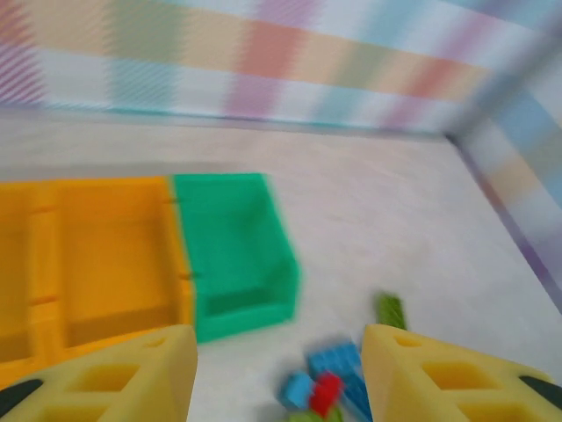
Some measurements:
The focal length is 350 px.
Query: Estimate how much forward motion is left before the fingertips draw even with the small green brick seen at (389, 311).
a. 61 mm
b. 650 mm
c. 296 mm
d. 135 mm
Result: c
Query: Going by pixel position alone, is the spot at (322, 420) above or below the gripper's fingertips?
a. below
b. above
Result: a
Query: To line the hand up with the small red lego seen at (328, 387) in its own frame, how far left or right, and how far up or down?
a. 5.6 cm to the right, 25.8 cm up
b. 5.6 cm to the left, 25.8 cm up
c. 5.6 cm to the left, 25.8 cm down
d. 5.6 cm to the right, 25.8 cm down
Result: d
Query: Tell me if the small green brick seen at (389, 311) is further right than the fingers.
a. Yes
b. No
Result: a
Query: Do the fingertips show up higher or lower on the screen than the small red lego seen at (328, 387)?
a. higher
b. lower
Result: a
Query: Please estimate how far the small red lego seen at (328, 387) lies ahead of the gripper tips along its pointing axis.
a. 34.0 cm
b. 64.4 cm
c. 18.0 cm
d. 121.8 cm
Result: c
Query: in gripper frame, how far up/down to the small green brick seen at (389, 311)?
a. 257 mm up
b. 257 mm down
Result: b
